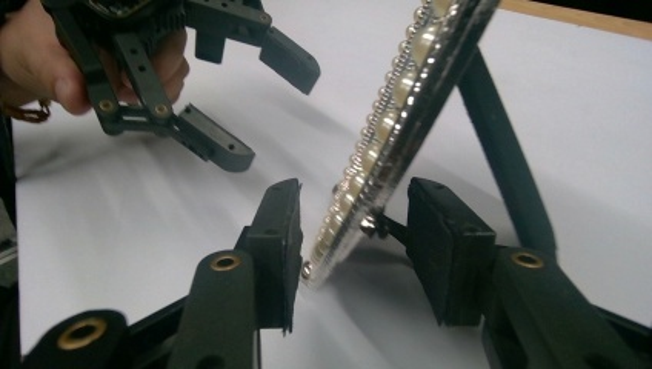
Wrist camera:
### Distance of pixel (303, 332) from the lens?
15.2 centimeters.

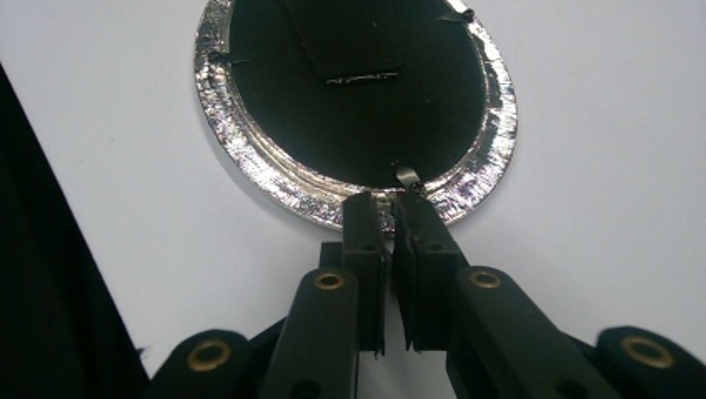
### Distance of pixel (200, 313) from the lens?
10.2 centimeters.

